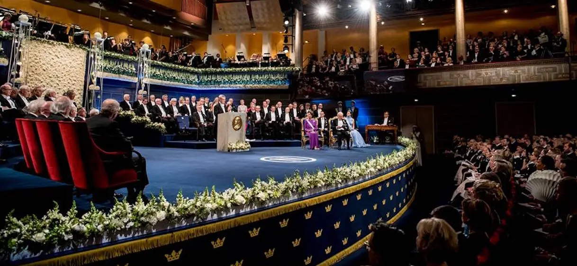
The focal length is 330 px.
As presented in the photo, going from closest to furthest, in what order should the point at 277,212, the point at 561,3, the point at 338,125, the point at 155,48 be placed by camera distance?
the point at 277,212 < the point at 338,125 < the point at 561,3 < the point at 155,48

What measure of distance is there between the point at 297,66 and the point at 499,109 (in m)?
9.22

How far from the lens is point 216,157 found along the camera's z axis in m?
6.62

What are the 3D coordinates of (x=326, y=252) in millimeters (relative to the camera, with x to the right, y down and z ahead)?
(412, 1315, 3584)

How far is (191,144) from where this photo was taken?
9164 millimetres

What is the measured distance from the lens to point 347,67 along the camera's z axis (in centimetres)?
1460

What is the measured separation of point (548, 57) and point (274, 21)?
13172 millimetres

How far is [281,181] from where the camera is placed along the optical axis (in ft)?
13.0

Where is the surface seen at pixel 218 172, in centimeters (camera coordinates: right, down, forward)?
(-100, 56, 467)

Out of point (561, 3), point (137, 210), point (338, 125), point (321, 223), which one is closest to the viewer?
point (137, 210)

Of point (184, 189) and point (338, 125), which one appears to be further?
point (338, 125)

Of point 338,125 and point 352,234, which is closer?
point 352,234

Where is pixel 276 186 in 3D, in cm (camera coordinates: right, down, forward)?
(-11, 50, 308)

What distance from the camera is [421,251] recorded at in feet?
5.71

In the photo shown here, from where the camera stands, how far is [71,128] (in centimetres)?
253

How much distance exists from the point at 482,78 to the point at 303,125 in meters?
7.00

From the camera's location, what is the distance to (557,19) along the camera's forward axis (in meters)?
15.7

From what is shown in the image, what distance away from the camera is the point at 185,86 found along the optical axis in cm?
1548

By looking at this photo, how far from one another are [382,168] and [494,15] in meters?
16.2

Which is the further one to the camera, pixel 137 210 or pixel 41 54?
pixel 41 54

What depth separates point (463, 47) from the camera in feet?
45.1

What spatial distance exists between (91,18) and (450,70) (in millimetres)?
16885

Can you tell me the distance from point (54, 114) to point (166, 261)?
89.1 inches
